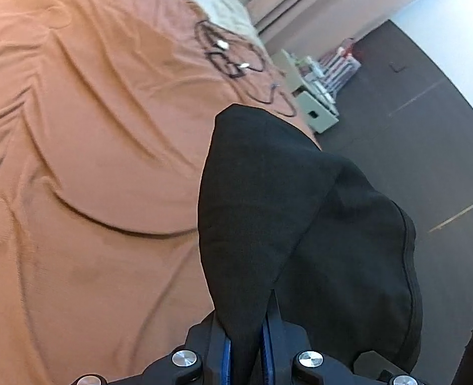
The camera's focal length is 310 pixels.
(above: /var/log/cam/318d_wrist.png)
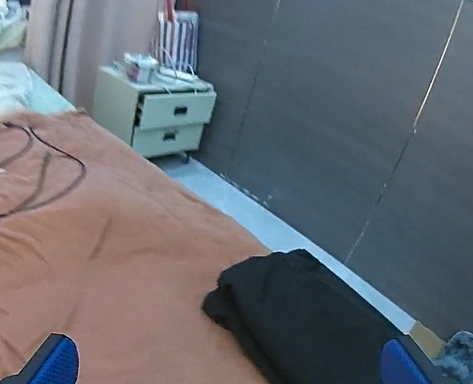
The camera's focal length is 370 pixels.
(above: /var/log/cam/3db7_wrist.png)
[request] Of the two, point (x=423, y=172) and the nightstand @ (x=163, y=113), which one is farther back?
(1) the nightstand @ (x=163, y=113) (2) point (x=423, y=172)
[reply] 1
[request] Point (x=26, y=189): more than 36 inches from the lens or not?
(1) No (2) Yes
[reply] 1
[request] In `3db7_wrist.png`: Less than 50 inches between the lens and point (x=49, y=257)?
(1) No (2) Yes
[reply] 2
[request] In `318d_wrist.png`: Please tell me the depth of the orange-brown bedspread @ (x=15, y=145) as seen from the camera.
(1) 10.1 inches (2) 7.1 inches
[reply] 1
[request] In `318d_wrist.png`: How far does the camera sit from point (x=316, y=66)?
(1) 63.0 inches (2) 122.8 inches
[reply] 1
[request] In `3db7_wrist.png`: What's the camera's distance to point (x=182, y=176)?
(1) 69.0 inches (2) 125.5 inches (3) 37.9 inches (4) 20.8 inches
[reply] 1
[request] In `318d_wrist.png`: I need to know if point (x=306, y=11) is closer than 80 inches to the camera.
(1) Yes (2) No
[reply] 1
